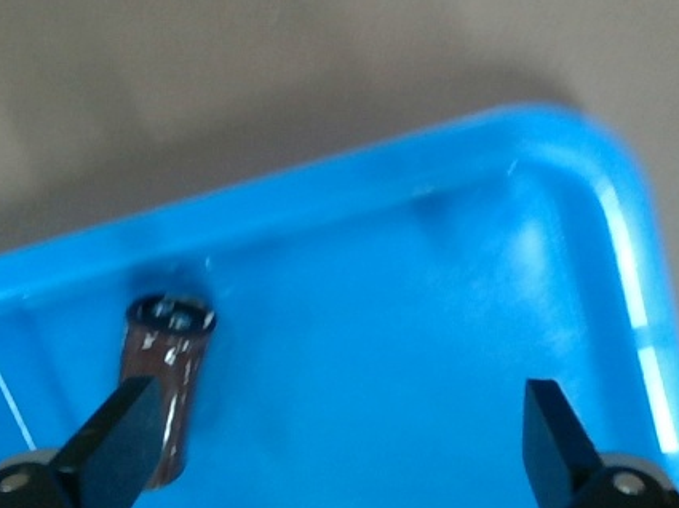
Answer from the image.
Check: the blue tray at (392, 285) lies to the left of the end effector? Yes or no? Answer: No
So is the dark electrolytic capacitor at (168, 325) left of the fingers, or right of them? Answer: Left
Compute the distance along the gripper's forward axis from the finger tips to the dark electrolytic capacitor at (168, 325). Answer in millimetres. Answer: Roughly 42 mm
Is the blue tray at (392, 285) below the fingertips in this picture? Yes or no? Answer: No
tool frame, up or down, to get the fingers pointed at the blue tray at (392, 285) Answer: Up
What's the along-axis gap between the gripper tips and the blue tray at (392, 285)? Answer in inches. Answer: Roughly 2.1 in
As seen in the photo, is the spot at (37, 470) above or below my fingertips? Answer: Below
